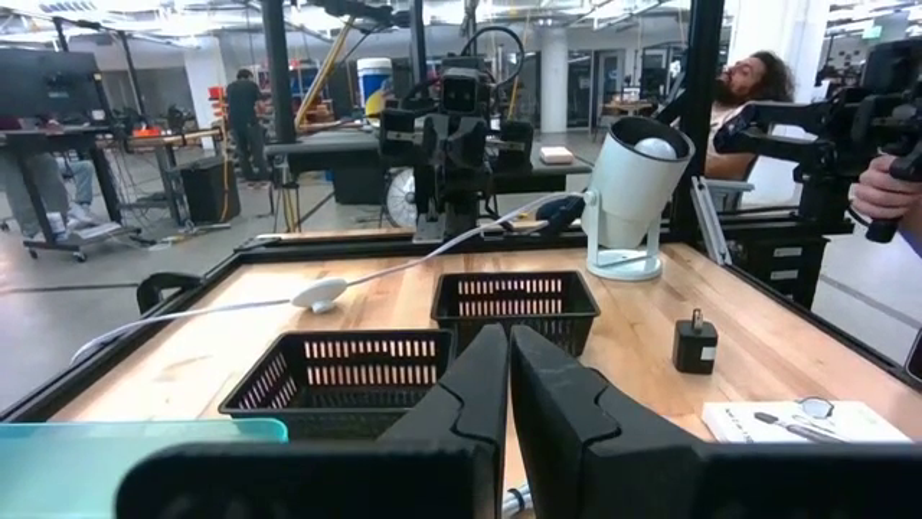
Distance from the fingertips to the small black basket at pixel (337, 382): thirty-three centimetres.
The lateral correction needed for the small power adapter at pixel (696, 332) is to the right.
